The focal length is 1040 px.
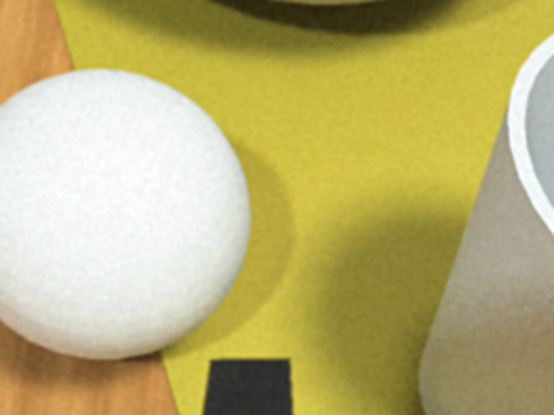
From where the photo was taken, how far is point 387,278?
289 mm

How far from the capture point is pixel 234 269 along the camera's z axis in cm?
23.7

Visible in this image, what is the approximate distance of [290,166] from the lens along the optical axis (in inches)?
12.05

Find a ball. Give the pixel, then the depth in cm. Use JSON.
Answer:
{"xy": [101, 215], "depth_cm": 21.2}

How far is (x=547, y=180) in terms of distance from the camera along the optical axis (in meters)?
0.245

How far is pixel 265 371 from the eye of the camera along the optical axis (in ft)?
0.339

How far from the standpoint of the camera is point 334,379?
0.878ft
